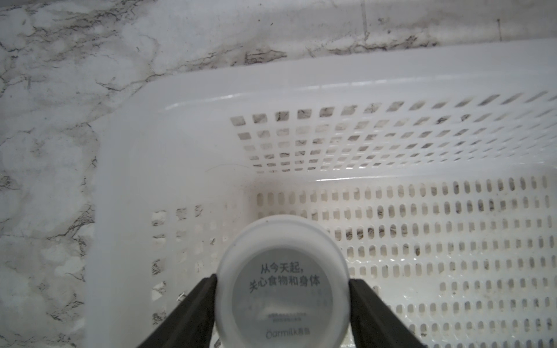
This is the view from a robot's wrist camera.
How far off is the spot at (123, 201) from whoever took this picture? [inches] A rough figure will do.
About 3 in
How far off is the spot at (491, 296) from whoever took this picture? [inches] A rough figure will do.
About 6 in
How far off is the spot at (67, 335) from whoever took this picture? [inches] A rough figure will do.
About 7 in
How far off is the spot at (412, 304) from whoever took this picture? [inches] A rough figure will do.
About 7 in
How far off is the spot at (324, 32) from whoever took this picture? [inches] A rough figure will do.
About 7 in
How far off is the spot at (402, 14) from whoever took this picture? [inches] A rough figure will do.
About 7 in
